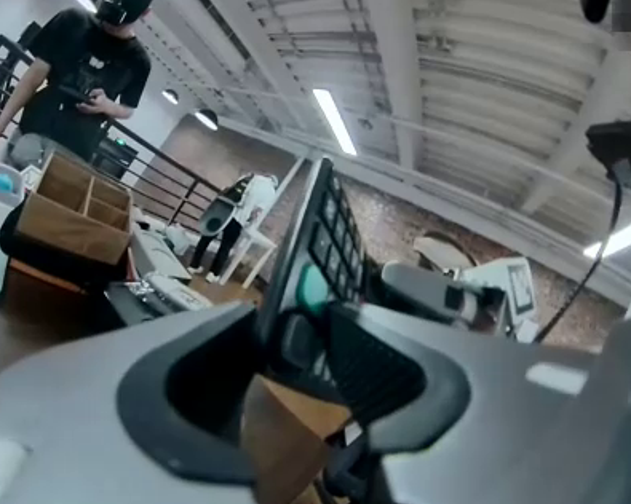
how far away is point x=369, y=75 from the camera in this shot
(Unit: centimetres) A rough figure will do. It's about 219 cm away.
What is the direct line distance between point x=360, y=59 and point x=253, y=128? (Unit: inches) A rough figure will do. It's about 127 in.
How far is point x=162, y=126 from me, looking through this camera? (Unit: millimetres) Maybe 4602 mm.
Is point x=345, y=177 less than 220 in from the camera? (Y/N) Y
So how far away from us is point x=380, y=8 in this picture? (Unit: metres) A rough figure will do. 1.06 m.
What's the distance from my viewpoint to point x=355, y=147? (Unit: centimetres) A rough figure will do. Maybe 290 cm.
